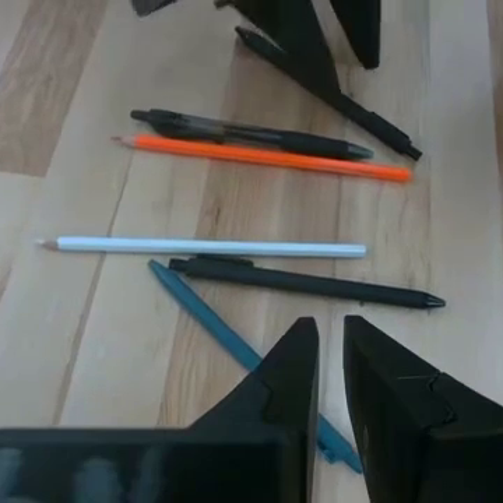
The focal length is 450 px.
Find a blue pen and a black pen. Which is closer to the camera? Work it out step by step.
Blue pen: pixel (333, 445), depth: about 21.1 cm
Black pen: pixel (227, 270), depth: about 23.5 cm
Comparison: 21.1 < 23.5
Closer to the camera: blue pen
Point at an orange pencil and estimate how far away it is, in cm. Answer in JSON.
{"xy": [147, 141], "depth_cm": 26.1}
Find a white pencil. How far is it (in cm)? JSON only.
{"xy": [69, 243], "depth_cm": 23.3}
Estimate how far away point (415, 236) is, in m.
0.261
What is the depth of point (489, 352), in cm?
24.1
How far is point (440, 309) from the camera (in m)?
0.247
